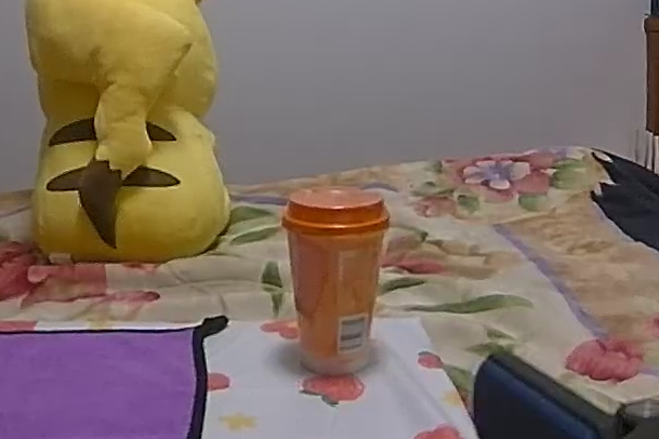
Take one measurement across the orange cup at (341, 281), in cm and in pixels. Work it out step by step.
True size: about 6.3 cm
Edges: (293, 281), (378, 281)
Size in pixels = 378 - 293 = 85 px
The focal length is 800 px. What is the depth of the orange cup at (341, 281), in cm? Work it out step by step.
Distance = focal length * true size / size in pixels = 800 * 6.3 / 85 = 59.3 cm
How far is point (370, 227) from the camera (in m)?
0.573
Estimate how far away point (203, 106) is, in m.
1.034
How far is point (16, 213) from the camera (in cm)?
114.1
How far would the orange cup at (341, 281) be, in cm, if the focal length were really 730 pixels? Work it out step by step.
Distance = focal length * true size / size in pixels = 730 * 6.3 / 85 = 54.1 cm
